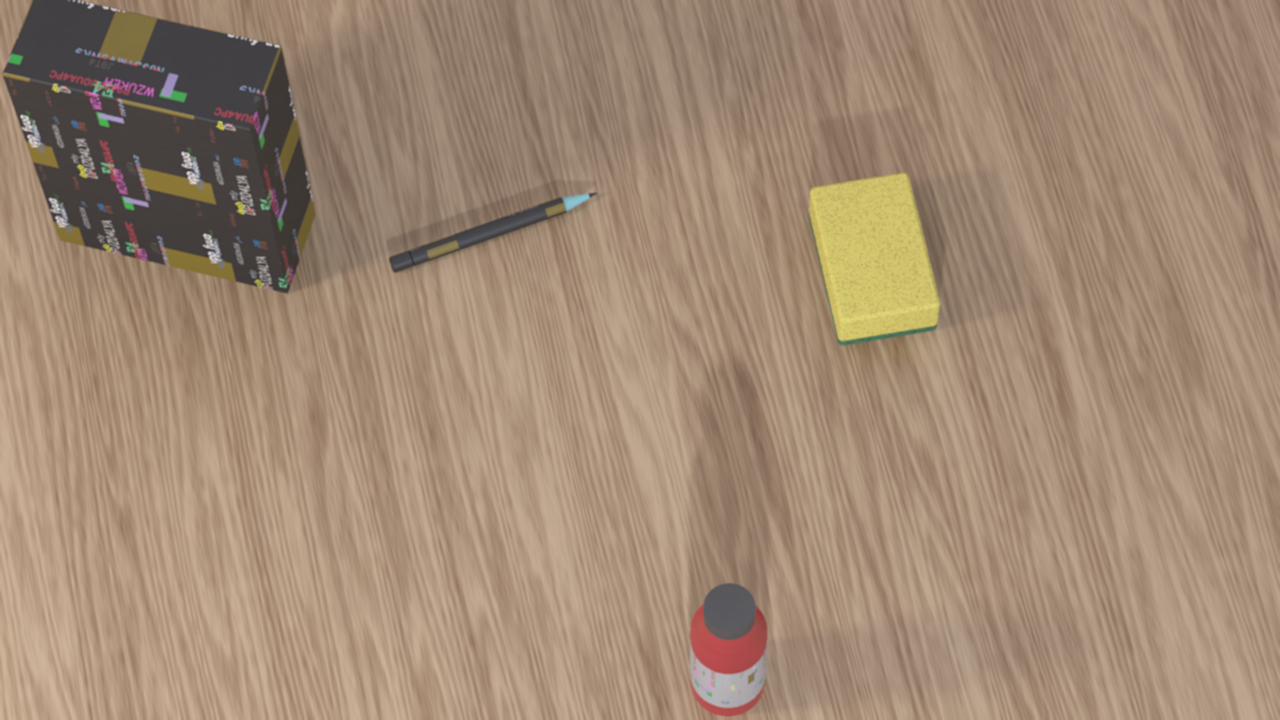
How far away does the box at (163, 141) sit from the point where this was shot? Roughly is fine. 2.0 meters
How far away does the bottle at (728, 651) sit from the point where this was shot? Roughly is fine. 2.0 meters
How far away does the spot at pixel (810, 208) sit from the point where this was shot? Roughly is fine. 2.2 meters
